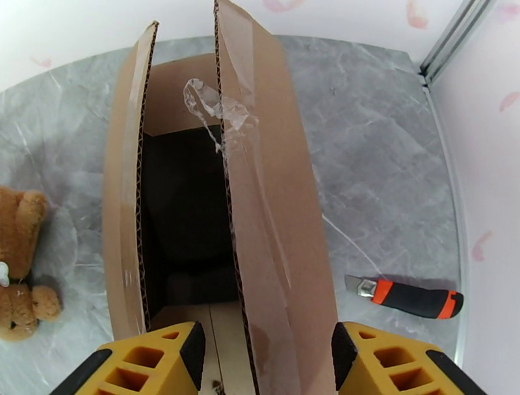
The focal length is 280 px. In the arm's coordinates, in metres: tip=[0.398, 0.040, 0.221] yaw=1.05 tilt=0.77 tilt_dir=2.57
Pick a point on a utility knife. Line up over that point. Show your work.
Utility knife: pixel (405, 299)
Spot straight below the gripper: (273, 332)
Error right in the picture ≈ 0.173 m
Error up in the picture ≈ -0.017 m (as if seen from straight overhead; perspective puts the point's pixel above the landing spot)
Picture right, in the arm's axes = (cos(yaw), sin(yaw)) = (cos(1.05), sin(1.05)) = (0.498, 0.867)
Picture up, in the arm's axes = (-sin(yaw), cos(yaw)) = (-0.867, 0.498)
Move = error right × picture right + error up × picture up = 0.173 × (0.498, 0.867) + (-0.017) × (-0.867, 0.498) = (0.101, 0.142) m
New position = tip + move = (0.398, 0.040) + (0.101, 0.142) = (0.499, 0.182) m
Length of the move = √(0.101² + 0.142²) = 0.174 m
Lined up already (within 0.02 m)? 0.174 ≥ 0.02, so no
